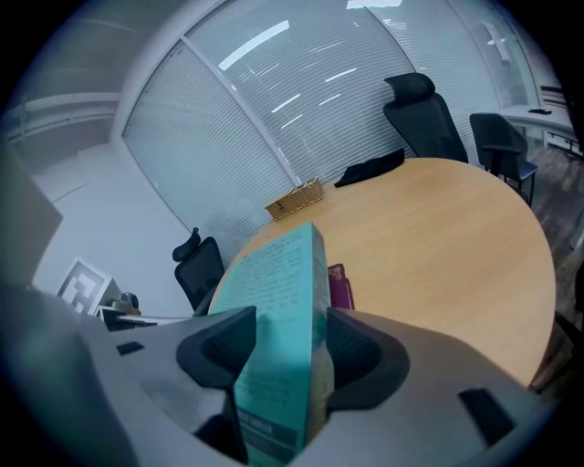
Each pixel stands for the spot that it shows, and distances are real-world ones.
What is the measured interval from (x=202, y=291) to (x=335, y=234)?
1.01 metres

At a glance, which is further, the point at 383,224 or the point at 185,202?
the point at 185,202

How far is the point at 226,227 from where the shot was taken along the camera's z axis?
3.406ft

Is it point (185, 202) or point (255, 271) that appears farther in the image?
point (185, 202)

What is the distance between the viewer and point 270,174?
32.04 inches

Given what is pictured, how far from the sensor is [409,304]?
133mm

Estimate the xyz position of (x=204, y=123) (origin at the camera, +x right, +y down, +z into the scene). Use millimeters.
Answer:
(-561, -720, 643)

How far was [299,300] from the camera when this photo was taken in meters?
0.10

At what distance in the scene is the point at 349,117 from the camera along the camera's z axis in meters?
0.59

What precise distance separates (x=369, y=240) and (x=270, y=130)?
0.80m

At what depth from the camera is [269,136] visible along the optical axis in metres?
0.69

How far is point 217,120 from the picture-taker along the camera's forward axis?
2.096ft

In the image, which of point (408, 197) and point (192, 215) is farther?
point (192, 215)

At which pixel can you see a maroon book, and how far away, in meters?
[339, 285], 0.169 meters

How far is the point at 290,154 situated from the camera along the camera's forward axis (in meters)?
0.75

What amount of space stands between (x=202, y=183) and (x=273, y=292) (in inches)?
42.27

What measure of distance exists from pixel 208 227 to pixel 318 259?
3.902 ft

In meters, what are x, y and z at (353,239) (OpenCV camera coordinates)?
(0.134, 0.007, 0.289)
